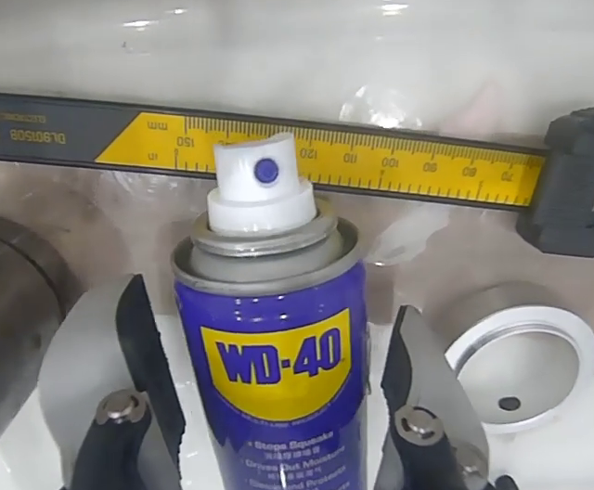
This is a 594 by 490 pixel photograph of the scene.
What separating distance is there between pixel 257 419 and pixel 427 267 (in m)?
0.067

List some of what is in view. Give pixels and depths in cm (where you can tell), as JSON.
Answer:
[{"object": "caliper", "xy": [337, 162], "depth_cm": 11.4}, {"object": "silver ring", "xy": [519, 367]}, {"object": "spray can", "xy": [274, 378], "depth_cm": 9.3}]

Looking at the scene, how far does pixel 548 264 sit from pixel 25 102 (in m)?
0.147

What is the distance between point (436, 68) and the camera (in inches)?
4.49

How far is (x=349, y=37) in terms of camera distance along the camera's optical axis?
0.363ft

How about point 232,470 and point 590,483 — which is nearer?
point 232,470

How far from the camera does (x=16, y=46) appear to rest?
107mm

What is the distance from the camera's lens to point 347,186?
117 mm

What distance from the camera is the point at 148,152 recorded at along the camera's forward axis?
0.367 ft

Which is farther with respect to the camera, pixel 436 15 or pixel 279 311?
pixel 436 15

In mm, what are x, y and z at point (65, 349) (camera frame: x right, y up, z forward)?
(-54, -24, 97)

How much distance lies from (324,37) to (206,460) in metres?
0.145

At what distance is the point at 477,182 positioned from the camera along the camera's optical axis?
117 mm

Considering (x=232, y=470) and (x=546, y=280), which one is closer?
(x=232, y=470)

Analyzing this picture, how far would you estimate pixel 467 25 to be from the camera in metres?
0.111

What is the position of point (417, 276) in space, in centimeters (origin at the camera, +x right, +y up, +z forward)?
(3.6, -0.9, 13.3)

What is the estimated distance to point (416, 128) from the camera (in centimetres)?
11.9

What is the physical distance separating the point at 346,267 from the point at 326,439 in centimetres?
4.2
